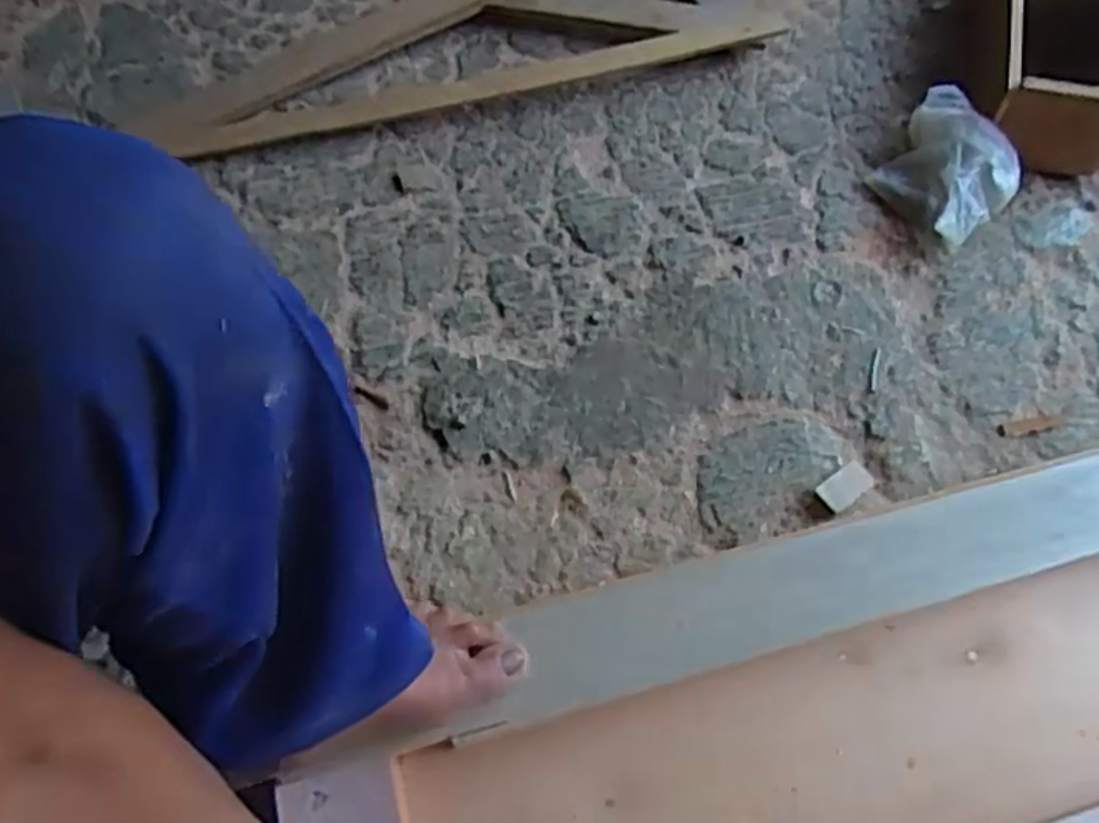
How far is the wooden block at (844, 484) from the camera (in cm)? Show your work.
Edge pixels: (824, 504), (867, 469)
True size ≈ 4.8 cm
Size in the image = √((867 - 824)² + (504 - 469)²) = 55 px
Focal length ≈ 920 px
Depth = focal length × true size / size in the image = 920 × 4.8 / 55 = 80.3 cm
